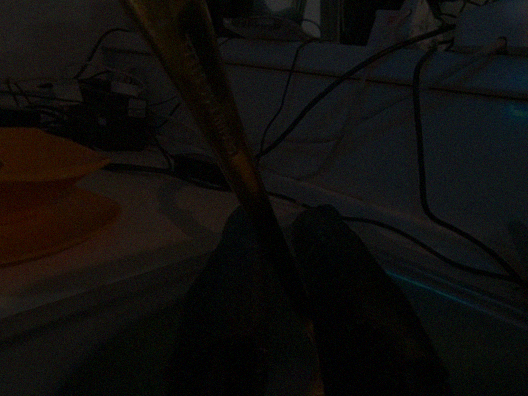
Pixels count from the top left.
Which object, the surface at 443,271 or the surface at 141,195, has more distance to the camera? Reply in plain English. The surface at 141,195 is further away.
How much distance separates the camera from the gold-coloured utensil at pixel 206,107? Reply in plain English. About 62 mm from the camera.
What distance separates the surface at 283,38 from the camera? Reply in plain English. About 474 mm from the camera.
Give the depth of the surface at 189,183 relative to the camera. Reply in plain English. Approximately 521 mm.
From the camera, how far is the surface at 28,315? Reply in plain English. Roughly 187 mm.
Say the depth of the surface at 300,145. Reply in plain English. The depth is 499 mm.
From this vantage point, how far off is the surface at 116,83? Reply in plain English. 624 mm from the camera.
